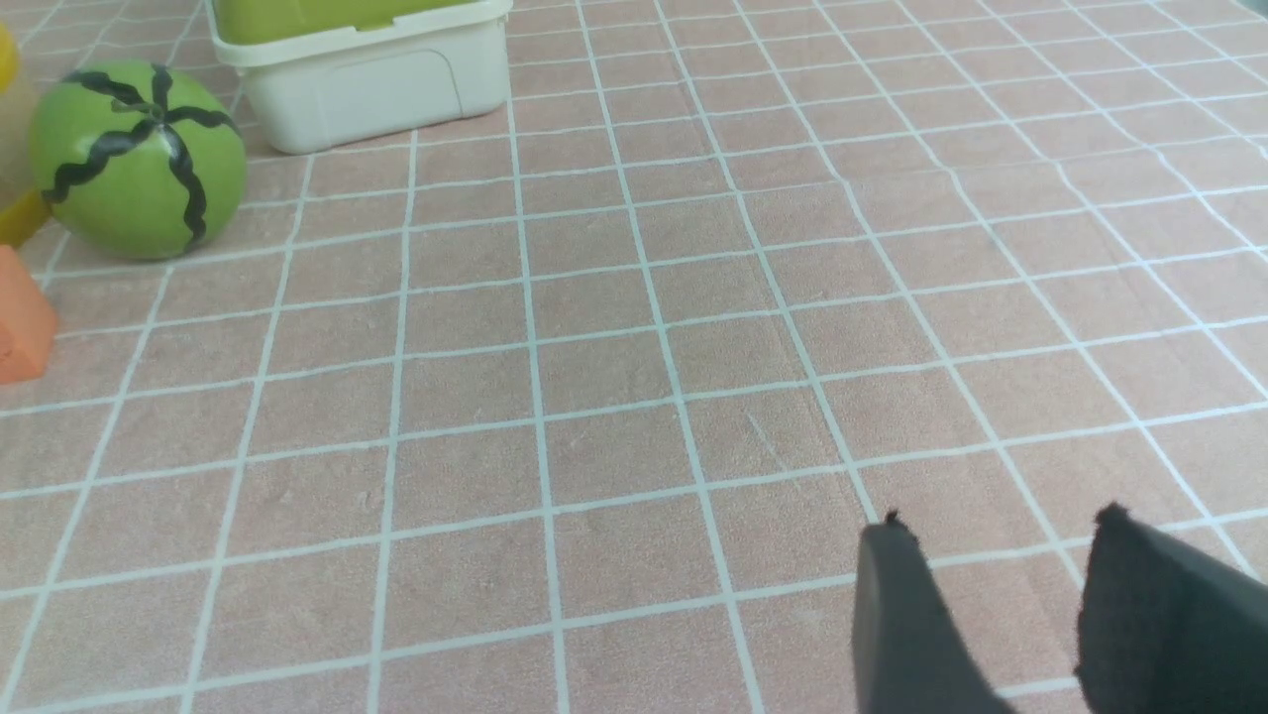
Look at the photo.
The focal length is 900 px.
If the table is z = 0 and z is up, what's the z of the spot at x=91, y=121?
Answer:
6.4 centimeters.
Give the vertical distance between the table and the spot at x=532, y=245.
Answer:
0.0 centimeters.
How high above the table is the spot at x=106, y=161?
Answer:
5.3 centimeters.
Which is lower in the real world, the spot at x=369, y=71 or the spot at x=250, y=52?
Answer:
The spot at x=369, y=71.
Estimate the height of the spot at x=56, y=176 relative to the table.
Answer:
5.0 centimeters.
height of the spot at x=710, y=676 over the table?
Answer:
0.0 centimeters.
